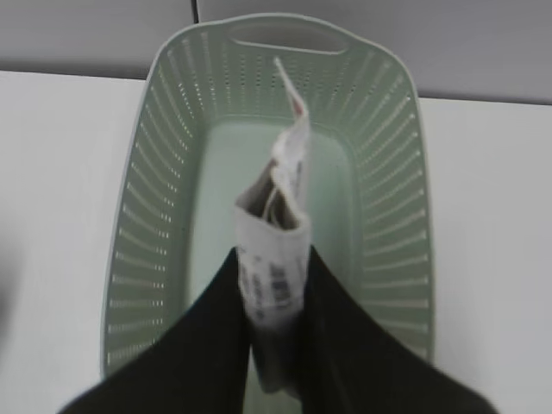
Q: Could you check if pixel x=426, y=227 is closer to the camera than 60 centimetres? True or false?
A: true
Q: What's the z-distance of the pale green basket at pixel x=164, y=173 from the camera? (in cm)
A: It's about 26.6 centimetres away.
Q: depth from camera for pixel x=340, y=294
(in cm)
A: It's about 9.2 centimetres away.
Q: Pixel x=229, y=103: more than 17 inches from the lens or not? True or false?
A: false
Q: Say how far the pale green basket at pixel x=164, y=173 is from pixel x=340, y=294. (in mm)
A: Roughly 197 millimetres in a straight line.
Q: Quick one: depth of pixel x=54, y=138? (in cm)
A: Roughly 29.7 centimetres.
